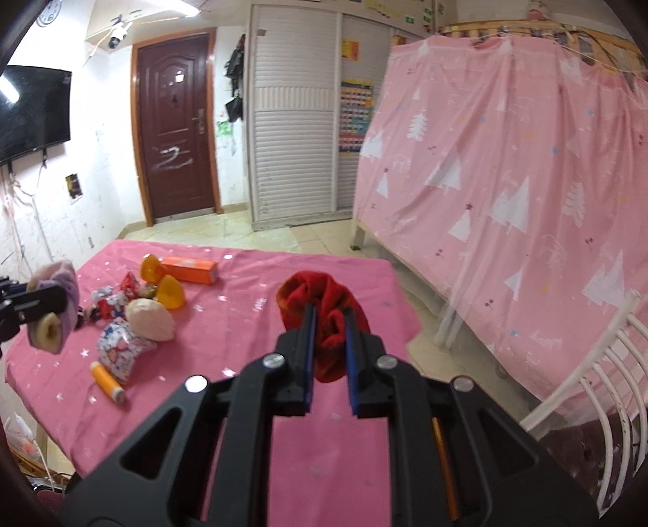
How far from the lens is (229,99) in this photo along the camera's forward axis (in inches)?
75.60

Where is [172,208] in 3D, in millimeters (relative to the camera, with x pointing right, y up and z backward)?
(-1698, 507, -2302)

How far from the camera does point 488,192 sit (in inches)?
34.15

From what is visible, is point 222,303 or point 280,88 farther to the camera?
point 280,88

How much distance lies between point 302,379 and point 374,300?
23.2 centimetres

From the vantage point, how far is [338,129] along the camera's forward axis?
1960 mm

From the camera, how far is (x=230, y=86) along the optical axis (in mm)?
1851

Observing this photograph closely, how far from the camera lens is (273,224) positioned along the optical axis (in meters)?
2.170

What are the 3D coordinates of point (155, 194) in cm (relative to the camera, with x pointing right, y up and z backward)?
(-185.7, 65.1, -214.4)

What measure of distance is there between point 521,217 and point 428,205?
50.1 cm

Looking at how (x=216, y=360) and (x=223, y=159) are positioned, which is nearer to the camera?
(x=216, y=360)

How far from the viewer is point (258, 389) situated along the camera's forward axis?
6.4cm

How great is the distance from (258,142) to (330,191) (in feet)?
2.571

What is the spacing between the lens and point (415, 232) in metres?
1.245

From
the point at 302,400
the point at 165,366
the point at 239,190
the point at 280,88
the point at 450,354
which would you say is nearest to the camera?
the point at 302,400

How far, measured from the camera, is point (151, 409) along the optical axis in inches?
5.78

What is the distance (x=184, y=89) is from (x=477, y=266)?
2.771m
